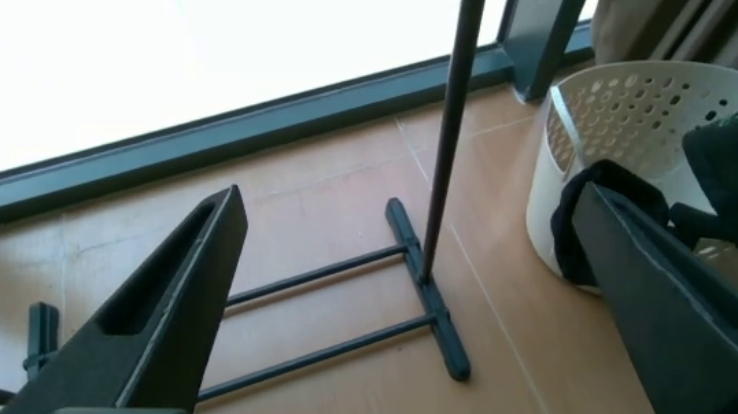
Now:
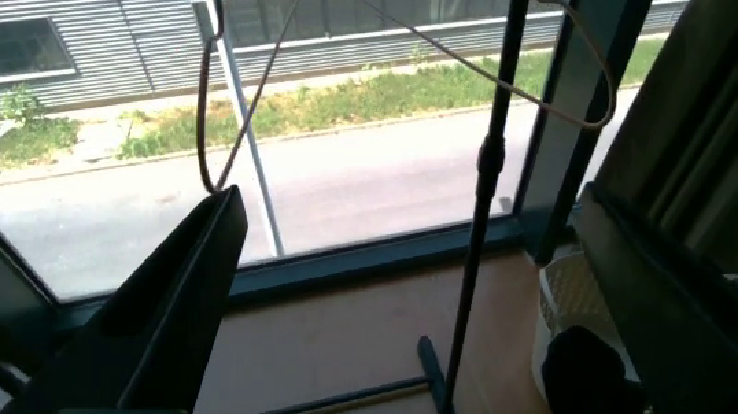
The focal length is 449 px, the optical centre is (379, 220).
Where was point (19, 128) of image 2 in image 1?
out of view
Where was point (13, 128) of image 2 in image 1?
out of view
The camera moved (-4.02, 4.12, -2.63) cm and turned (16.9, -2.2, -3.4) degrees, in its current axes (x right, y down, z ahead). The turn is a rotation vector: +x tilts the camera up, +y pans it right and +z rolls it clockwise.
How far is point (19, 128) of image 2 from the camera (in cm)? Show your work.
Match in image 1: out of view, so can't triangulate
Depth ≈ 113.4 cm
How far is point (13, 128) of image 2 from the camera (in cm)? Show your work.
Match in image 1: out of view, so can't triangulate
Depth ≈ 113.1 cm
